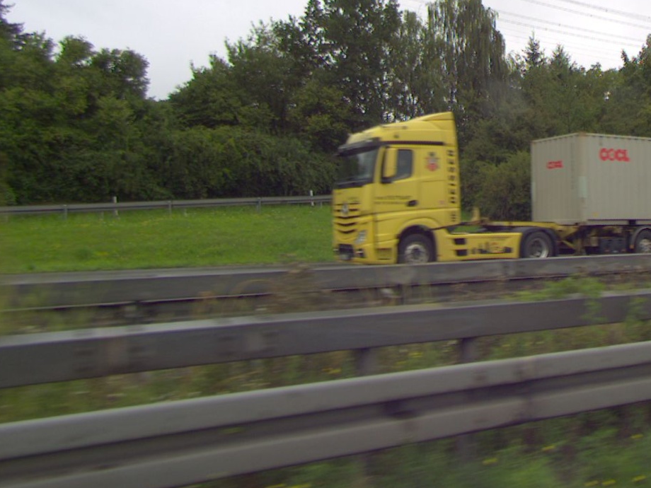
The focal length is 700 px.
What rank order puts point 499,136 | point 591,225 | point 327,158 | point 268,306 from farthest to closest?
1. point 327,158
2. point 591,225
3. point 499,136
4. point 268,306

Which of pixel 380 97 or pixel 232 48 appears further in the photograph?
pixel 380 97

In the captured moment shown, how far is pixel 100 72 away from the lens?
144ft

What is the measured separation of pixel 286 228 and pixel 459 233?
39.7 ft

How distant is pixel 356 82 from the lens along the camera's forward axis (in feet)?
157

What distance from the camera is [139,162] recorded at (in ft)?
137

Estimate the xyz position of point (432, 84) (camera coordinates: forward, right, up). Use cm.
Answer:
(4945, 769, 1107)

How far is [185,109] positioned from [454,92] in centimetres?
1919

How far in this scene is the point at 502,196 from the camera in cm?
1789

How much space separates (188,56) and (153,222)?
81.5 ft

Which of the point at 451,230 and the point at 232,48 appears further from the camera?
the point at 232,48

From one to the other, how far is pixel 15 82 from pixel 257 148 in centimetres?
1281

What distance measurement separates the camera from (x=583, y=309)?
3658mm

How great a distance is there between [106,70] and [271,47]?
1129 centimetres

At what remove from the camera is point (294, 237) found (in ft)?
89.3

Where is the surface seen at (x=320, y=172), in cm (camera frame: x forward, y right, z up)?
(4643, -19, 453)

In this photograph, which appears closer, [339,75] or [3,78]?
[3,78]

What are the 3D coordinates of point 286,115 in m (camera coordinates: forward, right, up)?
(48.31, -2.50, 8.39)

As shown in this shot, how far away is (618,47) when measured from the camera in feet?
140

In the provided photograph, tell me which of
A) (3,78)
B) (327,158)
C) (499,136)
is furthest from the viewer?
(327,158)

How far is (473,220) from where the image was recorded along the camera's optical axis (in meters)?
17.6

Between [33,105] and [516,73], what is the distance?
33.9 meters

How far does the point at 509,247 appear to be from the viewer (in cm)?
1822
